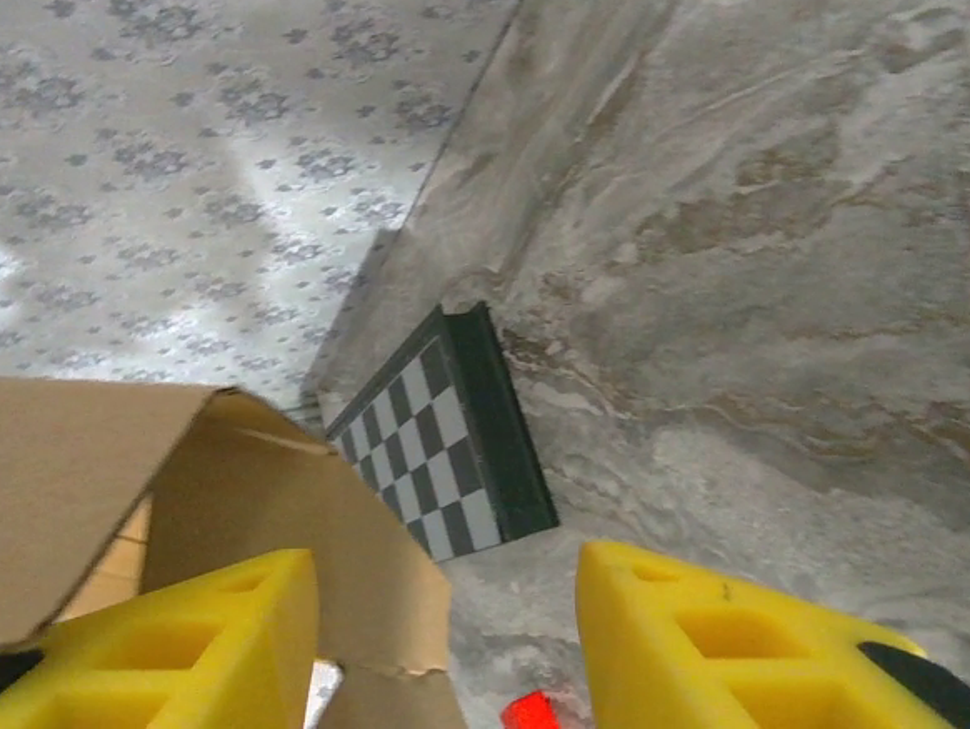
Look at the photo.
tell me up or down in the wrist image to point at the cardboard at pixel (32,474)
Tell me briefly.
Up, toward the cardboard.
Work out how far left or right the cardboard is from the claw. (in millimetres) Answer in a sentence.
I'd say 46 mm to the left.
